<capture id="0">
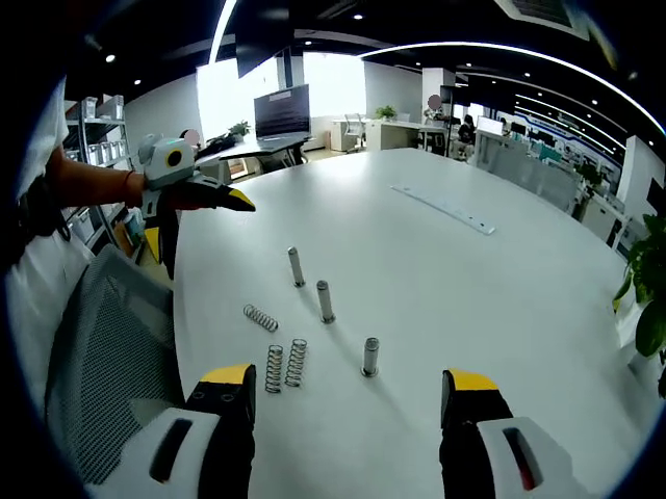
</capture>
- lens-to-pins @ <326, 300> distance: 23.5cm
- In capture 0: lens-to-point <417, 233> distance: 39.7cm
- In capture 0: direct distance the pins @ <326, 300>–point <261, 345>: 9.3cm
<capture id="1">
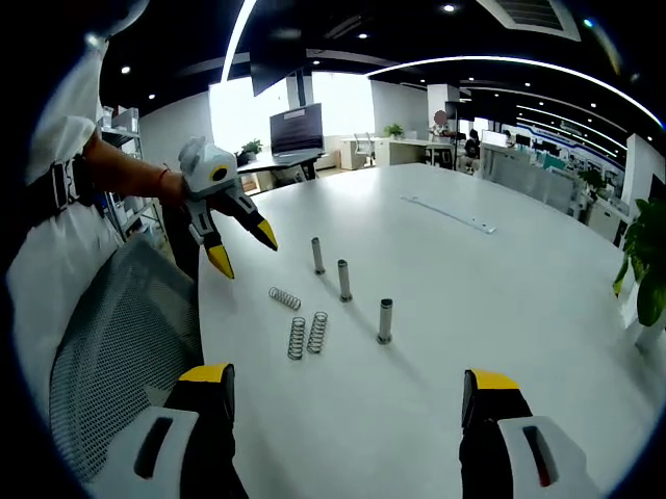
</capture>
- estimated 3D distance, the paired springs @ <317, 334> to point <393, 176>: 81.5cm
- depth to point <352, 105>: 398.3cm
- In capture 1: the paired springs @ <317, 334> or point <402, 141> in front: The paired springs @ <317, 334>
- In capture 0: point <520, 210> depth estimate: 50.2cm
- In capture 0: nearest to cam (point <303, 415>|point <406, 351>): Point <303, 415>
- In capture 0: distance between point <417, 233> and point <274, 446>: 39.6cm
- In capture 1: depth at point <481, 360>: 19.2cm
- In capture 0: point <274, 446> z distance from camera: 14.4cm
